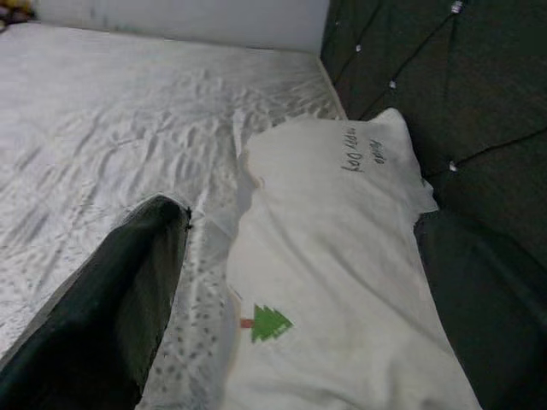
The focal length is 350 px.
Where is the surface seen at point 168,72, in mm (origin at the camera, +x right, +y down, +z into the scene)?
(-340, -410, 1096)

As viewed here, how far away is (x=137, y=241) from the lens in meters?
0.072

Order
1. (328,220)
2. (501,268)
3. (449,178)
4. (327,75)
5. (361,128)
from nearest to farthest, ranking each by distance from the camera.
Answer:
(501,268) → (328,220) → (449,178) → (361,128) → (327,75)

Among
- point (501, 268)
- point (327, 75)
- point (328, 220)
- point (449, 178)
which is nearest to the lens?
point (501, 268)

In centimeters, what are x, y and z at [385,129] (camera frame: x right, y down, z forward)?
(20.2, -13.3, 64.0)

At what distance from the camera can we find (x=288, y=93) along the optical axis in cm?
108.3

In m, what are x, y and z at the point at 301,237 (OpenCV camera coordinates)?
(0.030, 0.043, 0.415)

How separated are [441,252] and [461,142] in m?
0.499

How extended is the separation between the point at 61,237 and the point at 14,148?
0.304 m

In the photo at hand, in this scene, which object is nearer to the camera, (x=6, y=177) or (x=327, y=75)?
(x=6, y=177)

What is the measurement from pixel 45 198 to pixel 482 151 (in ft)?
2.356

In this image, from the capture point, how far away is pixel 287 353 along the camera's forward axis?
1.104ft

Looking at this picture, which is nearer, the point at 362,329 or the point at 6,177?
the point at 362,329

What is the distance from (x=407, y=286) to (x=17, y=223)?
0.608m

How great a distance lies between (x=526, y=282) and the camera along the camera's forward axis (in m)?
0.064

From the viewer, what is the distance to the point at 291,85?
112.1 cm

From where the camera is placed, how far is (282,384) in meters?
0.323

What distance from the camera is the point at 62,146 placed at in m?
0.746

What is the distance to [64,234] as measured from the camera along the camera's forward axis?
1.873ft

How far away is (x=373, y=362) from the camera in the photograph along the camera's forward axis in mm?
312

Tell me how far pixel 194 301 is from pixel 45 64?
3.089ft

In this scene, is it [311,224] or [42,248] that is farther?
[42,248]

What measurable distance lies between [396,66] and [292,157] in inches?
14.10
